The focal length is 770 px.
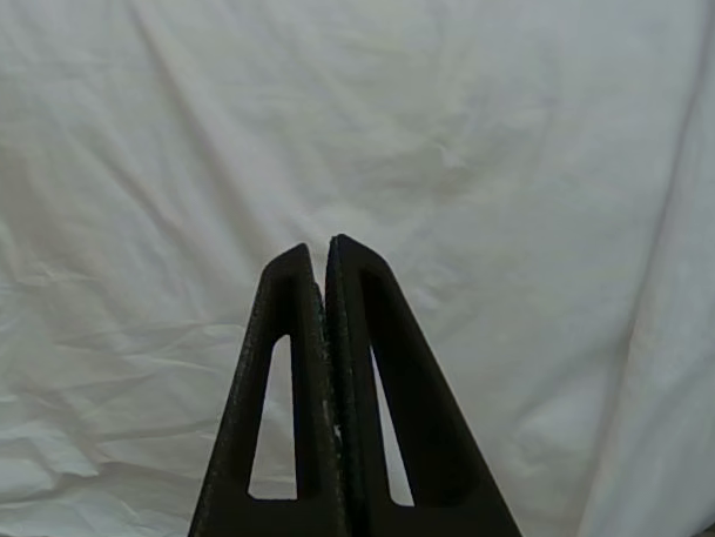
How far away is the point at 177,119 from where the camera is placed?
47.0 cm

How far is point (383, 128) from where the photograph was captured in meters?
0.478

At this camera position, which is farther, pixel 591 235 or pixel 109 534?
pixel 109 534

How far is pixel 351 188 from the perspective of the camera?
18.92 inches

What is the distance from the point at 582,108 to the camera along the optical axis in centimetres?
47.8

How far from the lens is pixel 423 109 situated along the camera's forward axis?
47.9cm

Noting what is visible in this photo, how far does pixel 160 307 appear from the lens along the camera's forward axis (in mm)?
486

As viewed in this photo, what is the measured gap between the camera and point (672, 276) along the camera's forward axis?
46.7 centimetres

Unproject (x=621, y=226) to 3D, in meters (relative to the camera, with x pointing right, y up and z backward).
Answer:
(0.154, 0.024, -0.478)

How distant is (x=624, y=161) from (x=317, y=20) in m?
0.202

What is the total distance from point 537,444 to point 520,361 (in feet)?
0.183

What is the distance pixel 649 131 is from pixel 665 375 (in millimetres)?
143

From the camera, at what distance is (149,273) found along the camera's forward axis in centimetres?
48.3

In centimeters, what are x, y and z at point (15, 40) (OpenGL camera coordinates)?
(-21.8, 14.6, -46.5)

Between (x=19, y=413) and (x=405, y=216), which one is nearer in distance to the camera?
(x=405, y=216)

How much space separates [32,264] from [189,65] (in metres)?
0.173

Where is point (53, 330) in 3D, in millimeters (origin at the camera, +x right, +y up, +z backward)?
(-213, -43, -507)

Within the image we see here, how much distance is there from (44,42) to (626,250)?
38.1cm

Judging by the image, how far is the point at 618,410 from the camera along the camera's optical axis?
47.5 cm

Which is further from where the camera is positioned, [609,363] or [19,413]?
[19,413]

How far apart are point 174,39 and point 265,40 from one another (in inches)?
2.26
